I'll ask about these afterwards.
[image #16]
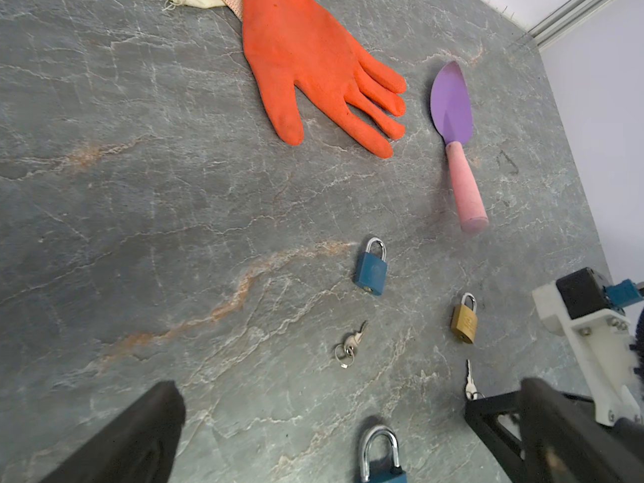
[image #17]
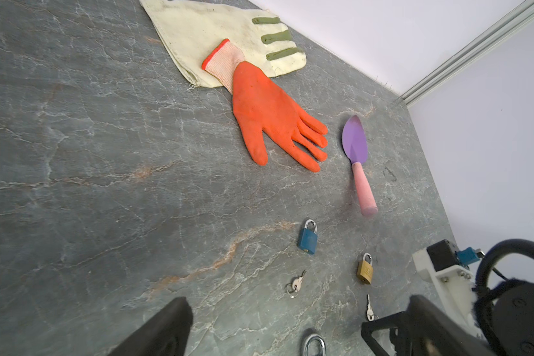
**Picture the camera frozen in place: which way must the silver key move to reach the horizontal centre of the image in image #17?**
left

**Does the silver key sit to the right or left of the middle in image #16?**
right

